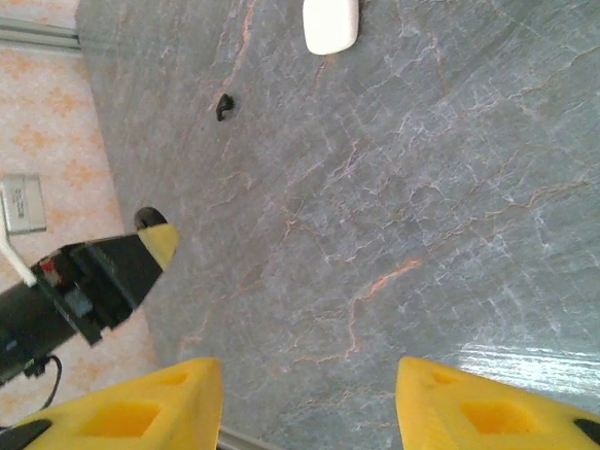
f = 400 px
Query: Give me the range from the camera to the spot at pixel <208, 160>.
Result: Roughly 458 mm
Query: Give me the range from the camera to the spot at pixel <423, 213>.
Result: Roughly 268 mm
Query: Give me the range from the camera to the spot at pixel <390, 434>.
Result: Roughly 323 mm
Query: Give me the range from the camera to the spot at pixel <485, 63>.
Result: Roughly 223 mm
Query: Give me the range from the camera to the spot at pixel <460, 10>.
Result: Roughly 227 mm
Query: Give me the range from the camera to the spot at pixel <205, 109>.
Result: Roughly 446 mm
